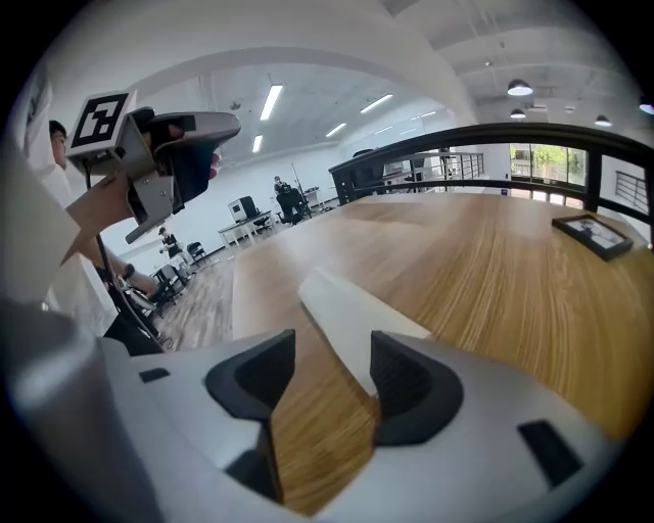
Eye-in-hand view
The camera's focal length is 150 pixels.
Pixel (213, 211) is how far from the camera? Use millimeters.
Estimated at 4607 mm.
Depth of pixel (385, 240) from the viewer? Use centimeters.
That's 32.6 cm.
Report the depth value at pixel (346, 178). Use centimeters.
118.9 cm.
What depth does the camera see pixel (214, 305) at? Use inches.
That's 67.5 in.
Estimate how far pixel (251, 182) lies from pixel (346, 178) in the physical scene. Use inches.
Roughly 215.2 in in a straight line.
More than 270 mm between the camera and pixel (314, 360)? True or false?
False
